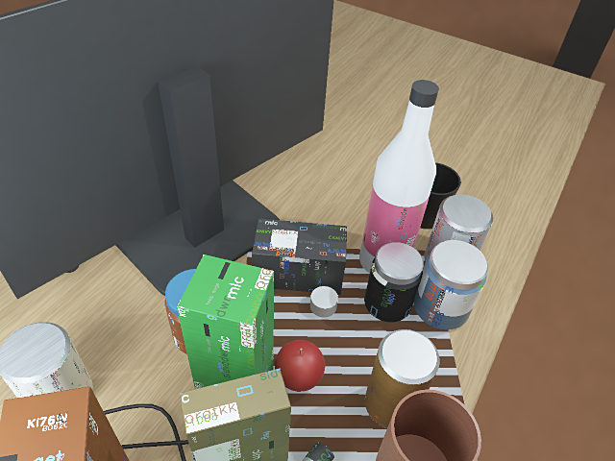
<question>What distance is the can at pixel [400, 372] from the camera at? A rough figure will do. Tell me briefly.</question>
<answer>I'd estimate 22 inches.</answer>
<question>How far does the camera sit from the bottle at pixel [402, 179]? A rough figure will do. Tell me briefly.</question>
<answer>26 inches from the camera.</answer>
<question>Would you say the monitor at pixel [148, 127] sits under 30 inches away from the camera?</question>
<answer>yep</answer>
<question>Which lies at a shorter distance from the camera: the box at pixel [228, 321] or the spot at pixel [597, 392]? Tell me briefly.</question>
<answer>It's the box at pixel [228, 321].</answer>
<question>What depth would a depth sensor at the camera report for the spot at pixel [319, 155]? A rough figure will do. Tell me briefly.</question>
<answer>Estimated at 39 inches.</answer>
